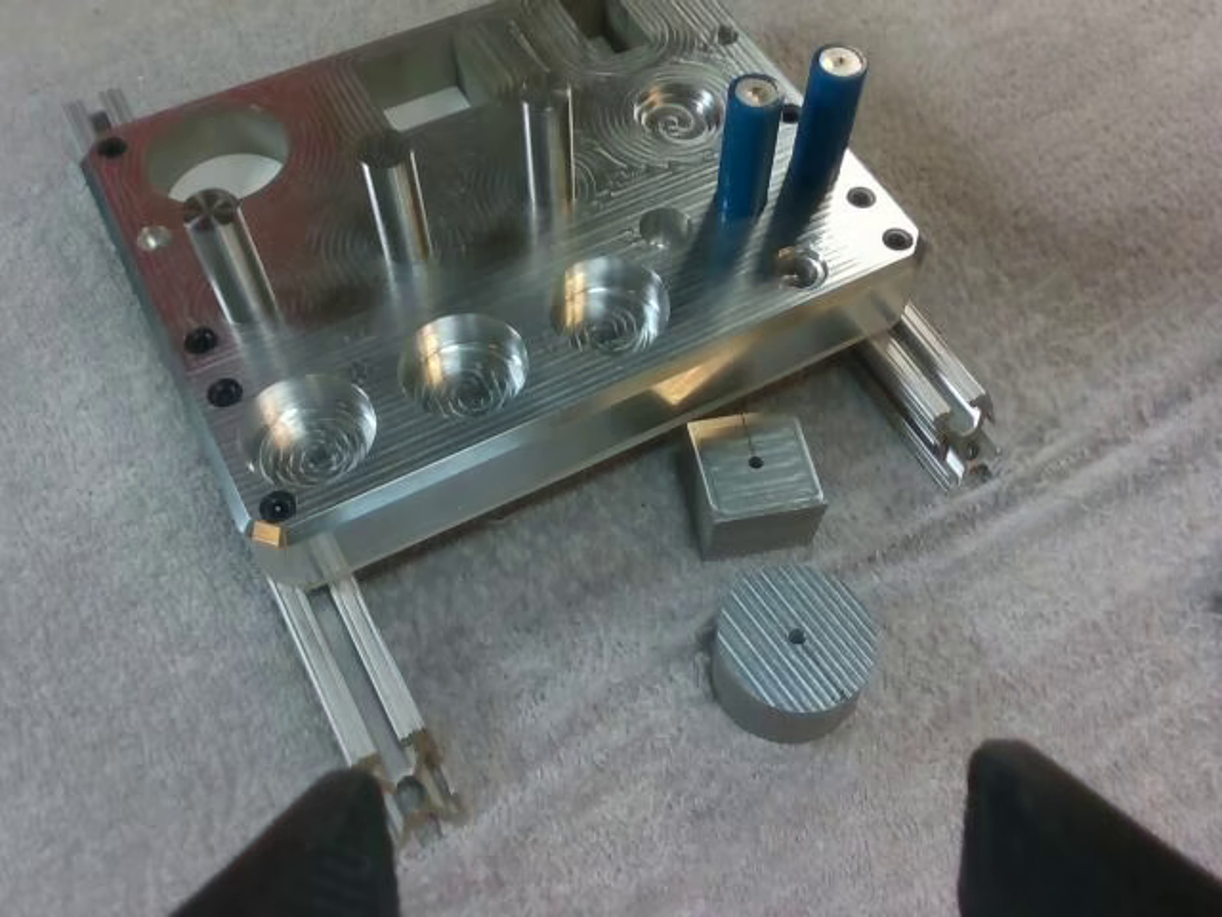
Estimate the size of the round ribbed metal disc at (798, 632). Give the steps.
Physical size ≈ 5.4 cm
Opposite edges: (758, 735), (822, 575)
Apparent size = √((822 − 758)² + (735 − 575)²) = 172 px
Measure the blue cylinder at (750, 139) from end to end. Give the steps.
Physical size ≈ 4.9 cm
Opposite edges: (741, 218), (758, 74)
Apparent size = √((758 − 741)² + (218 − 74)²) = 145 px
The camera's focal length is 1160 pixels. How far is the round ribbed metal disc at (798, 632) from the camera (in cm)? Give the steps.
Depth = focal length × physical size / apparent size = 1160 × 5.4 / 172 = 36.4 cm
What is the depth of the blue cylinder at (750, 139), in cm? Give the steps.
Depth = focal length × physical size / apparent size = 1160 × 4.9 / 145 = 39.2 cm
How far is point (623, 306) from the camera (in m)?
0.388
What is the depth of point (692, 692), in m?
0.376
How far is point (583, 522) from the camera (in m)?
0.406
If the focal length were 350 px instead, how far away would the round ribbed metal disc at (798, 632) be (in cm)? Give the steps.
Depth = focal length × physical size / apparent size = 350 × 5.4 / 172 = 11.0 cm
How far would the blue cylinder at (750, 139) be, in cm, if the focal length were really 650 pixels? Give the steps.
Depth = focal length × physical size / apparent size = 650 × 4.9 / 145 = 22.0 cm
